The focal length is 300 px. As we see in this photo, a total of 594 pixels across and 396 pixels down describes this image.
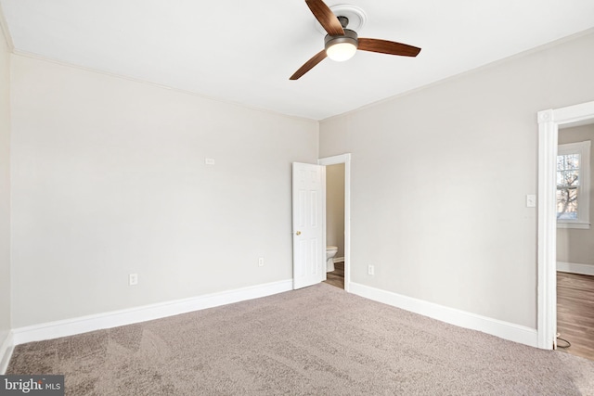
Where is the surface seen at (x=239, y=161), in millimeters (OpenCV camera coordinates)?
(-774, -491, 4082)

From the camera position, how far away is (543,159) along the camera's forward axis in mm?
2611

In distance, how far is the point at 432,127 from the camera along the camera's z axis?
11.3 feet

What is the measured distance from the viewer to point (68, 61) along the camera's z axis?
2.89 metres

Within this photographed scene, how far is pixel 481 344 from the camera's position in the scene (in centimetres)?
273

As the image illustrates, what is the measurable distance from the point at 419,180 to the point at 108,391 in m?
3.49

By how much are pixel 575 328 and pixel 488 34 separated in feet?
9.75

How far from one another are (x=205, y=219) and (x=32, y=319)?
1.84 m

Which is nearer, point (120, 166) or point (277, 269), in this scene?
point (120, 166)

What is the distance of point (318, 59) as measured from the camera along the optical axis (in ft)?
7.67

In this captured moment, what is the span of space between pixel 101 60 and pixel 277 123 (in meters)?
2.28

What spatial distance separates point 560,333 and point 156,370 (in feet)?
12.1

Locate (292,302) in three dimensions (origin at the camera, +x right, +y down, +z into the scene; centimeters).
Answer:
(-5, 138, 395)

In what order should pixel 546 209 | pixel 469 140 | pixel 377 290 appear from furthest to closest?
pixel 377 290, pixel 469 140, pixel 546 209

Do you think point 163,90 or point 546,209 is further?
point 163,90

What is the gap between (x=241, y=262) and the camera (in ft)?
13.4

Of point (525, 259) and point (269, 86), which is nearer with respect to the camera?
point (525, 259)

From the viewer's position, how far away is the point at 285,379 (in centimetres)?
221

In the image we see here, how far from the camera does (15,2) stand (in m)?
2.06

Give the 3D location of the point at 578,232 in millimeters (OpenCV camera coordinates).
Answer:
(4954, 604, 5293)

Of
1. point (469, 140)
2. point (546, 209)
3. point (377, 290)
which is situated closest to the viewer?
point (546, 209)

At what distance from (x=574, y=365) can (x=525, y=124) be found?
202 cm

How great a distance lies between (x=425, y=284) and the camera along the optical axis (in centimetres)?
347
